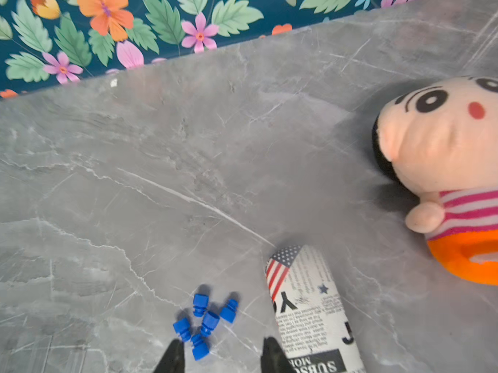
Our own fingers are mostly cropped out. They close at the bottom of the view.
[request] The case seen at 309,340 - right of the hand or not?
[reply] yep
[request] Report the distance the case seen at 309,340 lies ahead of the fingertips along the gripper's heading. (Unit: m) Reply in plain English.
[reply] Moving straight along its axis, the tool tip reaches the level of the case seen at 309,340 after 0.077 m.
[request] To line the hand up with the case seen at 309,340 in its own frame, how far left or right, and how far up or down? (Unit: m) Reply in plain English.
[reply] The sideways and vertical offset from the gripper's axis to the case seen at 309,340 is 0.077 m right and 0.093 m down.
